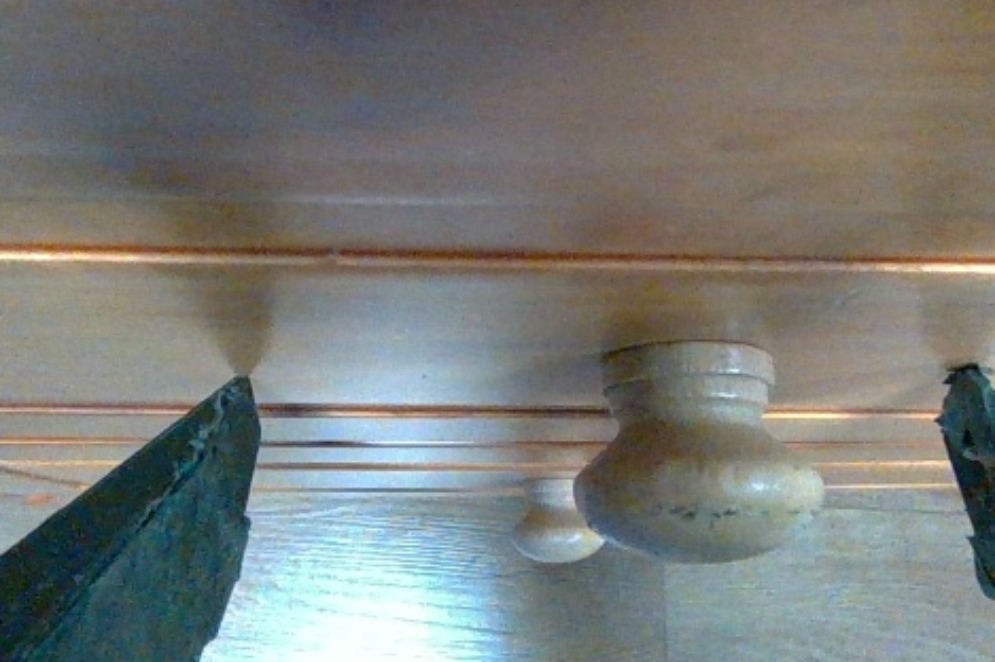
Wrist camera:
gripper pushed 14 cm where it points... still short of the smaller knob near (556, 535)?
=> no
Under 5 cm from my fingertips to the large knob near (696, 455)?
=> yes
